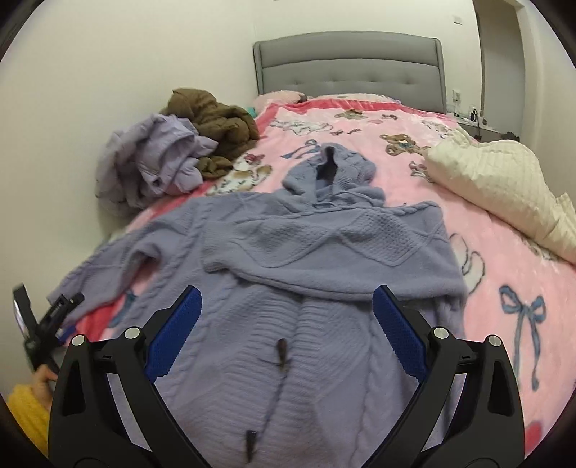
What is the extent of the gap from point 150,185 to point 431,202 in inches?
25.68

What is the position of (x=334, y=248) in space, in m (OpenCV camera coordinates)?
(0.068, 0.029, 0.309)

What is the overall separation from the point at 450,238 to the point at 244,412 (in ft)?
1.37

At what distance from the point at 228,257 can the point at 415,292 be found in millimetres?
274

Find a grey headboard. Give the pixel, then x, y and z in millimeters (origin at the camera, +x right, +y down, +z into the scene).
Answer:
(349, 61), at (485, -1288, 1303)

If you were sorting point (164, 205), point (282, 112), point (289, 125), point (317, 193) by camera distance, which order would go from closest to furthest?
point (317, 193) < point (164, 205) < point (289, 125) < point (282, 112)

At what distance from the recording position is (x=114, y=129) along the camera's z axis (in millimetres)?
567

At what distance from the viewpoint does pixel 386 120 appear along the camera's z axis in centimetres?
91.7

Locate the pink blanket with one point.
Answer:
(486, 259)

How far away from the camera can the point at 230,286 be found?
29.7cm

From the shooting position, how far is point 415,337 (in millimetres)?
67

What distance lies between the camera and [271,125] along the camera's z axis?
1056mm

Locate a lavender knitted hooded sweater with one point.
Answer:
(288, 259)

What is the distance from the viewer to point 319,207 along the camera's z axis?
1.308 feet

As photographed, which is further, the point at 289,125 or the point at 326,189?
the point at 289,125

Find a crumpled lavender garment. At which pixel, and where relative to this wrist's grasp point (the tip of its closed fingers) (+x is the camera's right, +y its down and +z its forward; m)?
(151, 162), offset (-0.363, -0.213, 0.366)

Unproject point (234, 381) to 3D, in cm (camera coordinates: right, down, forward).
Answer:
(-5.9, 17.1, 19.9)

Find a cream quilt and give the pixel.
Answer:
(504,187)

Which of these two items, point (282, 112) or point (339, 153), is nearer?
point (339, 153)

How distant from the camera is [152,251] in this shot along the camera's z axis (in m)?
0.35

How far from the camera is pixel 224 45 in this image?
106.9 cm

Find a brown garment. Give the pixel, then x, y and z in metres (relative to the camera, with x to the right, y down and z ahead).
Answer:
[216,126], at (-0.226, -0.327, 0.634)

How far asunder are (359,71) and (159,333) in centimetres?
185.9
